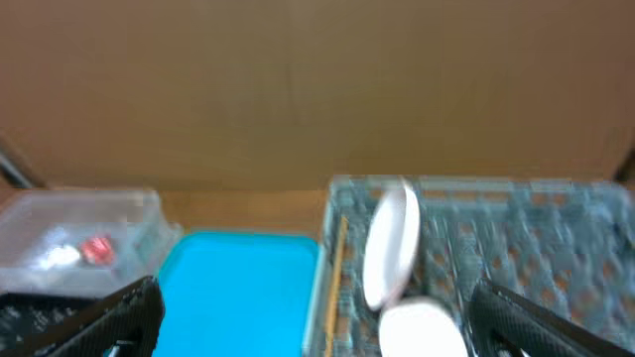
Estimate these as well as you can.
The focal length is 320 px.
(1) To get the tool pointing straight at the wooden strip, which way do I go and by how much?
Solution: 2.4 cm to the right, then 32.3 cm down
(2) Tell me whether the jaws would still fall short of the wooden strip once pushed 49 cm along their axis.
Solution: No
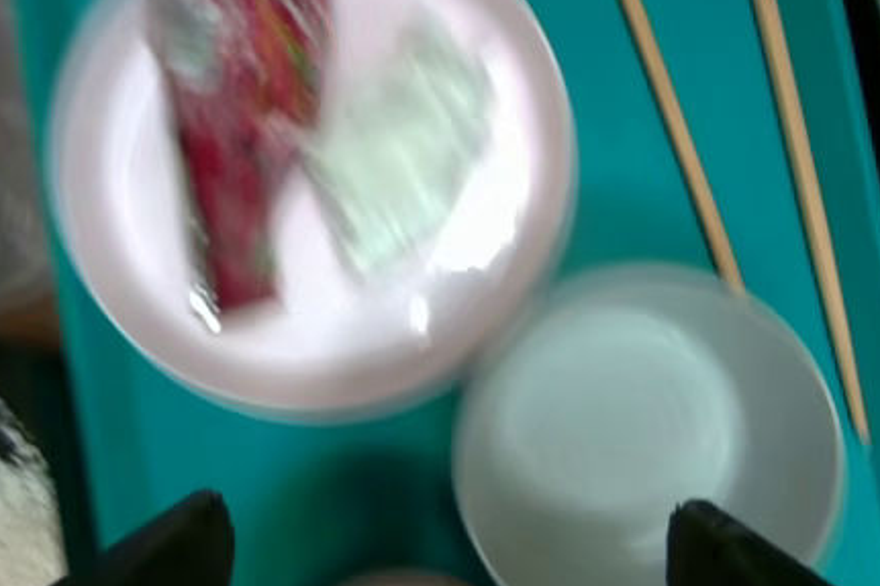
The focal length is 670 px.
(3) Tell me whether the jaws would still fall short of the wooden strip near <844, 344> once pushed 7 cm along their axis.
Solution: Yes
